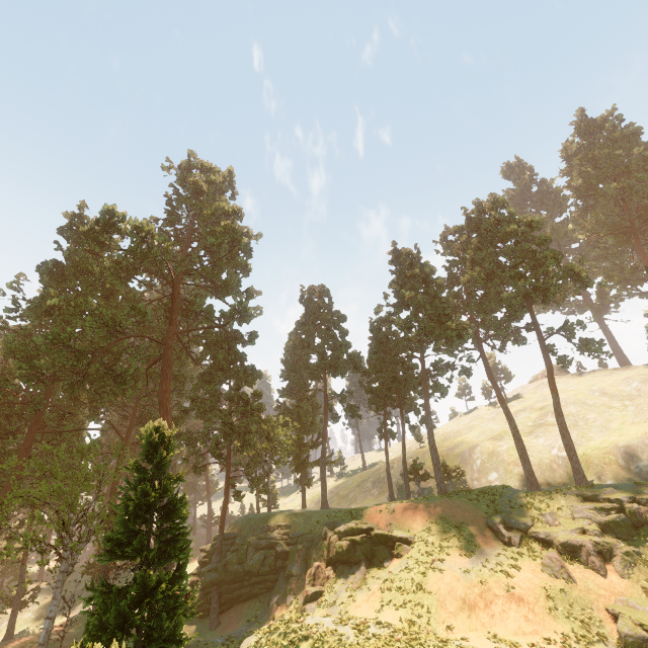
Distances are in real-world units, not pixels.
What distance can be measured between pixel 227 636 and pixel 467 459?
3566cm

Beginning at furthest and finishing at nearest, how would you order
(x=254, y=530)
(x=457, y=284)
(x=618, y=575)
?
1. (x=457, y=284)
2. (x=254, y=530)
3. (x=618, y=575)

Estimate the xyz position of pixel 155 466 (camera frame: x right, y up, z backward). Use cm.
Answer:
(-818, -690, -1573)

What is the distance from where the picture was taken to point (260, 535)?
33094 mm

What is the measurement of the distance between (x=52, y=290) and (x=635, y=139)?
3432 inches

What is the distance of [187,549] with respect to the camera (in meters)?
14.5

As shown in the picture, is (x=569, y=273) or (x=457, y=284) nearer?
(x=569, y=273)

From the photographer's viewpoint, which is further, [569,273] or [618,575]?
[569,273]

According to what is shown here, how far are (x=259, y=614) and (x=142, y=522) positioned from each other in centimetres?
2180

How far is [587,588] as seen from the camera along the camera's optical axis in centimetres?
2000

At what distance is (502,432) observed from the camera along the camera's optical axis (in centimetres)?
4984

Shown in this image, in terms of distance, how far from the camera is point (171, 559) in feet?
47.1

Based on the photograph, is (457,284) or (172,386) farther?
(457,284)

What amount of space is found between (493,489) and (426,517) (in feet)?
21.2

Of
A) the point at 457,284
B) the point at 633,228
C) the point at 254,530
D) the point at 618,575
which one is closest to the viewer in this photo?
the point at 618,575

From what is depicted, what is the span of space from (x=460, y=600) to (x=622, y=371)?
58.8m

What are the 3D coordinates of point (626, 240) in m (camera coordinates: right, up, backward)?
(55.47, 15.33, -59.47)

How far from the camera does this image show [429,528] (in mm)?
26156

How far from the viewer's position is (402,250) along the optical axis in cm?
4453

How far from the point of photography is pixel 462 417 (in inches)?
3132

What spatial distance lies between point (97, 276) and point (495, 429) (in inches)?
2374

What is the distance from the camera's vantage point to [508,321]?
39594mm

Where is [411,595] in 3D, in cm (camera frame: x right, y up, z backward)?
(572, -1775, -2116)
